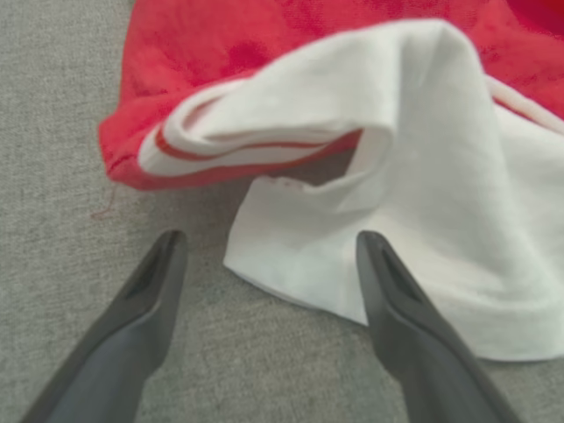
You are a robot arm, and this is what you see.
Estimate the distance from the camera to the spot at pixel [483, 299].
10.8 cm
I'd like the distance from the camera to the spot at pixel [10, 398].
9.5 cm
how far between the spot at pixel [7, 10] and the spot at pixel [206, 304]
16.4 cm
distance from the spot at pixel [562, 258] to the spot at pixel [268, 281]?
8.0 cm
Camera distance of the spot at pixel [7, 10]?
17.8 cm
distance from camera to the spot at pixel [206, 304]?
11.3 cm
